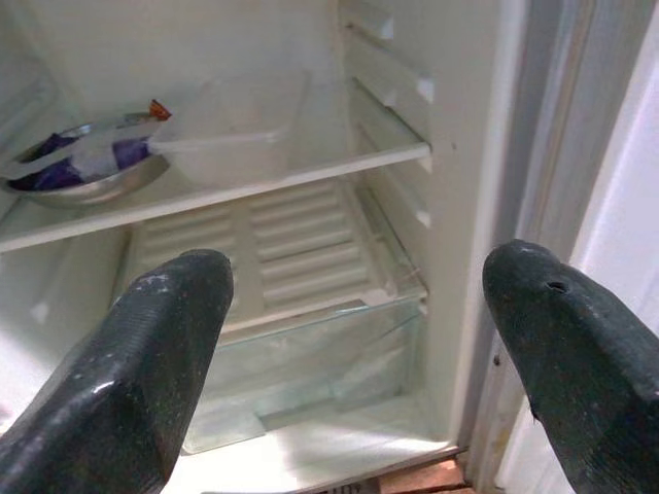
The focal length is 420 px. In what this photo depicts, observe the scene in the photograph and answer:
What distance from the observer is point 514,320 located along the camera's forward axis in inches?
3.48

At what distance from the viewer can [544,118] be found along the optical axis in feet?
0.77

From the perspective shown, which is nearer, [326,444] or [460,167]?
[460,167]

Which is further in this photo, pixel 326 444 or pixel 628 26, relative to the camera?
pixel 326 444

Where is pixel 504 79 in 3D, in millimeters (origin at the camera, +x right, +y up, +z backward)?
(101, 98, -247)

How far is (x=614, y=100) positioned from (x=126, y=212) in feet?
1.12

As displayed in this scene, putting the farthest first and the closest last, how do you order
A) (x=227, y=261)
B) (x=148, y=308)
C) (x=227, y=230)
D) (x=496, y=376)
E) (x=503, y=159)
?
(x=227, y=230) → (x=496, y=376) → (x=503, y=159) → (x=227, y=261) → (x=148, y=308)

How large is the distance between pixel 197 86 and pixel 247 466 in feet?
1.66

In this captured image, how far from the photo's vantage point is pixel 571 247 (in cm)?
24.0

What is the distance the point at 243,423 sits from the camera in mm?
571

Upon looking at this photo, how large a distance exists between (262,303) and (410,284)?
0.552ft

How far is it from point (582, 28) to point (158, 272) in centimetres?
21.7

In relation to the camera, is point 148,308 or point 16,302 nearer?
point 148,308

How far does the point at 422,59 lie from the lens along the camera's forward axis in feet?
1.10

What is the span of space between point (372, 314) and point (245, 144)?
24.7 centimetres

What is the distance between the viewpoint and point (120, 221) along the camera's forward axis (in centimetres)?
34.9

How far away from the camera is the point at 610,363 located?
6.1 centimetres

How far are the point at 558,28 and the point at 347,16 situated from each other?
33.9 centimetres

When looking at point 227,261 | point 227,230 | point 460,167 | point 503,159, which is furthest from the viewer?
point 227,230

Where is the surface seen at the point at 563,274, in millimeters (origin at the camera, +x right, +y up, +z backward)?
(43, -6, -78)

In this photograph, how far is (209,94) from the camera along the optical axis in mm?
443

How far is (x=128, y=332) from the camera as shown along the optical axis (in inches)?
2.44

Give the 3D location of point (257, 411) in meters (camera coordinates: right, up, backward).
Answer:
(-0.103, -0.225, -0.562)
